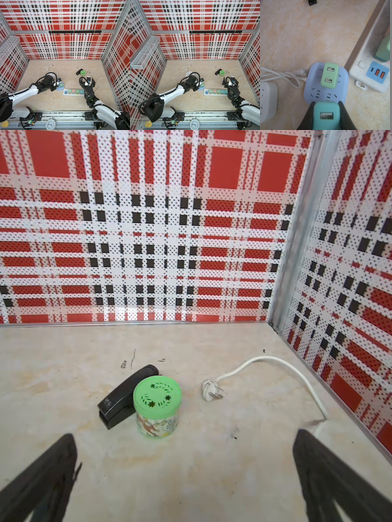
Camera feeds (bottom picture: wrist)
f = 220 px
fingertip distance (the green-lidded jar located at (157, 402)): 0.216 meters
